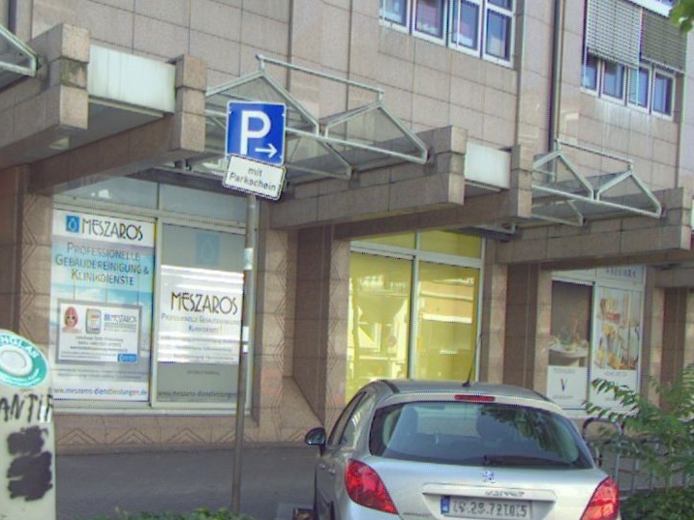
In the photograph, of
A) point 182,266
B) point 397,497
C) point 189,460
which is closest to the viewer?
point 397,497

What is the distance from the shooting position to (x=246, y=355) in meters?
14.3

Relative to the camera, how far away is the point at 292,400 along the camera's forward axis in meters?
15.2

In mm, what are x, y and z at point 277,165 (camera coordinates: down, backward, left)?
(-642, -6946, 510)

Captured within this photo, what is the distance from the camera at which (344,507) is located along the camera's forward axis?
5.78 metres

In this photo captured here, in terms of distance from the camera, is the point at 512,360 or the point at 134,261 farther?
the point at 512,360

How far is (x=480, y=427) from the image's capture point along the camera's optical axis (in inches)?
230

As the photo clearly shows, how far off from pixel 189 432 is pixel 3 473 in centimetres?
802

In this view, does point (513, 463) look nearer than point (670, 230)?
Yes

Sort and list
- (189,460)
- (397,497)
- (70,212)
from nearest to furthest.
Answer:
1. (397,497)
2. (189,460)
3. (70,212)

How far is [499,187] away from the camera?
1342 centimetres

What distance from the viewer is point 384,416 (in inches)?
262

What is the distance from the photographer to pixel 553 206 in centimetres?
1760

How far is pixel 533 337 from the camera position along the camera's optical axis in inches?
761

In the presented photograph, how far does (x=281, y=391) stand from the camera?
1522cm

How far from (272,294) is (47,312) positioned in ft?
12.2

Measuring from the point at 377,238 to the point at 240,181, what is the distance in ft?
32.0

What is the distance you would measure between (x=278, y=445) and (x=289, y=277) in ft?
10.2

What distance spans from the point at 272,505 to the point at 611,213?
9700 millimetres

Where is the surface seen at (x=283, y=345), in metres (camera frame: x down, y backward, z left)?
(1.32, -15.72, 1.04)

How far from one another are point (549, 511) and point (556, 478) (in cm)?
20

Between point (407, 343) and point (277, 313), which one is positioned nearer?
point (277, 313)

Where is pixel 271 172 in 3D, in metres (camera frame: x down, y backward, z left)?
(-0.61, -7.08, 0.56)
